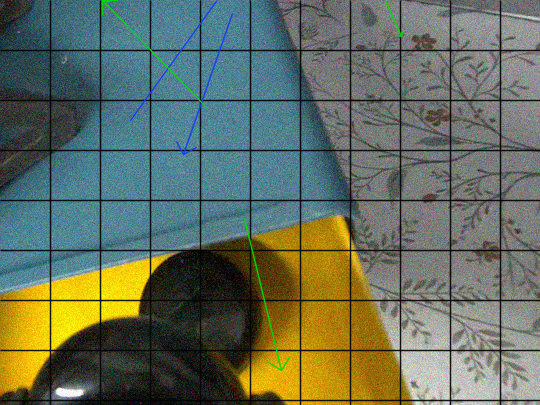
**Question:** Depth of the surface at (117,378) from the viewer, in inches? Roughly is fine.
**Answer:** 3 inches.

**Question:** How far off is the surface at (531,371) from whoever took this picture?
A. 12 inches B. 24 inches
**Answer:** A.

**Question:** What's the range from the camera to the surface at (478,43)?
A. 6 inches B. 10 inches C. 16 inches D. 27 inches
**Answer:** C.

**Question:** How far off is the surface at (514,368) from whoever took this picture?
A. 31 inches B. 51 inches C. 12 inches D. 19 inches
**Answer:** C.

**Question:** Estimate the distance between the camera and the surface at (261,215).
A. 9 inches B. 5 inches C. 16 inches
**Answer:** B.

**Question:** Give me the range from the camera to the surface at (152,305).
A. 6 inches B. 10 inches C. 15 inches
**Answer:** A.

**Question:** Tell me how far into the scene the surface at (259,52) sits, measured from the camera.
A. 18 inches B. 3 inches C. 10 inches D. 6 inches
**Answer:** D.

